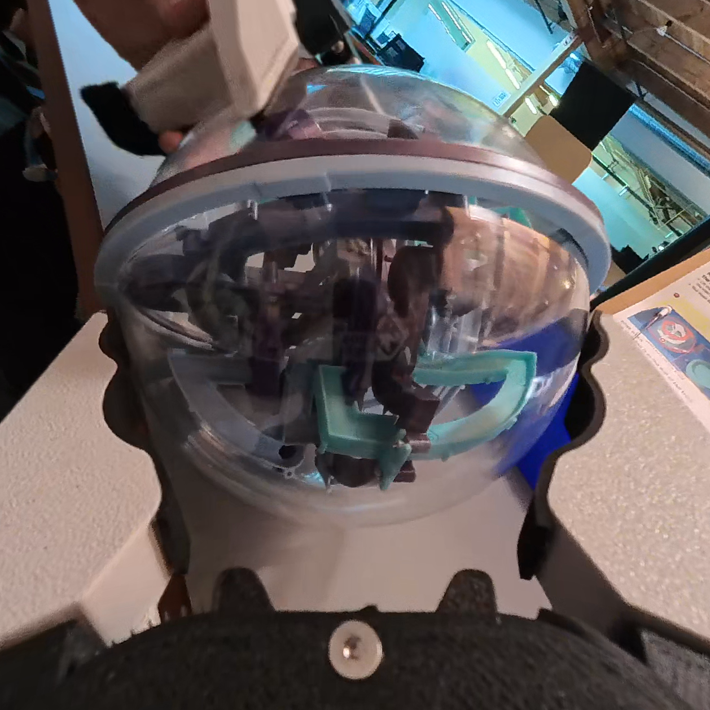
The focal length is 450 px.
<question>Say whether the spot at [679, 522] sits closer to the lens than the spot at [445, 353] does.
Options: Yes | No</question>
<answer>Yes</answer>
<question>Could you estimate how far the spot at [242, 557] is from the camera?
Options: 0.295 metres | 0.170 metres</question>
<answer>0.170 metres</answer>
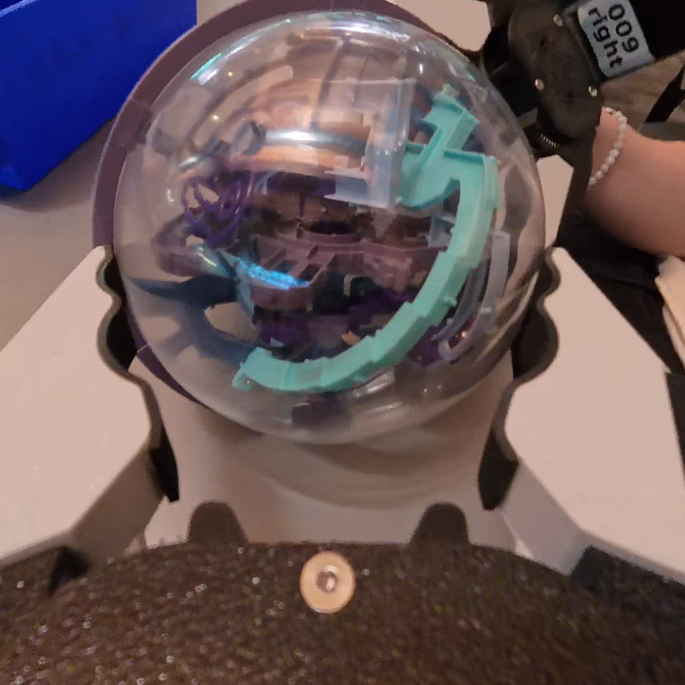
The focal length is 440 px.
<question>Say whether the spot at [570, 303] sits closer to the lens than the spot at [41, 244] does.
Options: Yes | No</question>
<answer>Yes</answer>
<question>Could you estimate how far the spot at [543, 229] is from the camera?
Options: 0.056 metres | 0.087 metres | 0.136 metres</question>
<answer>0.136 metres</answer>
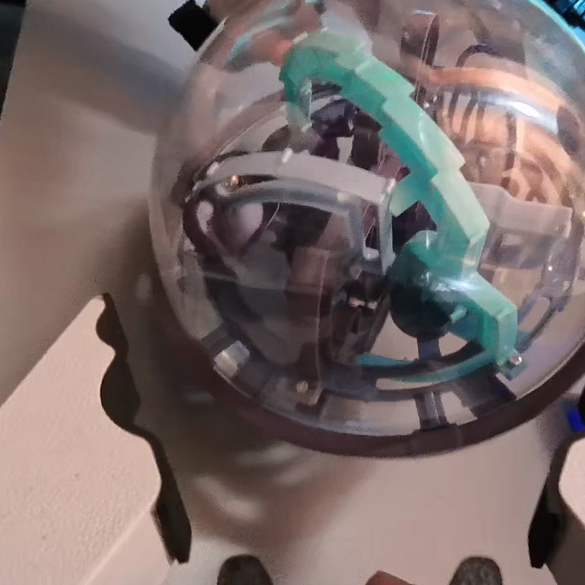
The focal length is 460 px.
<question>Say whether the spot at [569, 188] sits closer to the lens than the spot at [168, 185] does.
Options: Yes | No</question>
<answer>Yes</answer>
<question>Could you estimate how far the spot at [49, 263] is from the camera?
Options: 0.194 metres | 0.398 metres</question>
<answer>0.194 metres</answer>
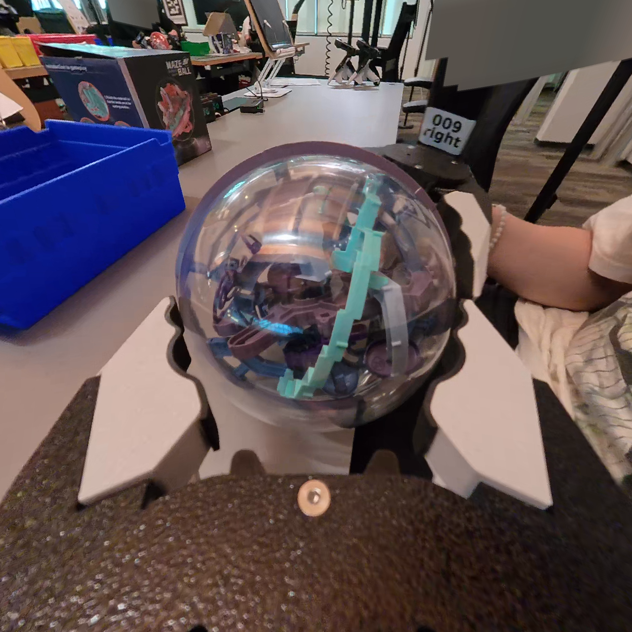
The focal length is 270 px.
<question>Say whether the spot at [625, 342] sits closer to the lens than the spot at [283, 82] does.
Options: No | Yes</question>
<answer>Yes</answer>
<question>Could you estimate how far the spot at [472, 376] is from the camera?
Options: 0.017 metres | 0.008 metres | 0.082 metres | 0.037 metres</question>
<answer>0.082 metres</answer>
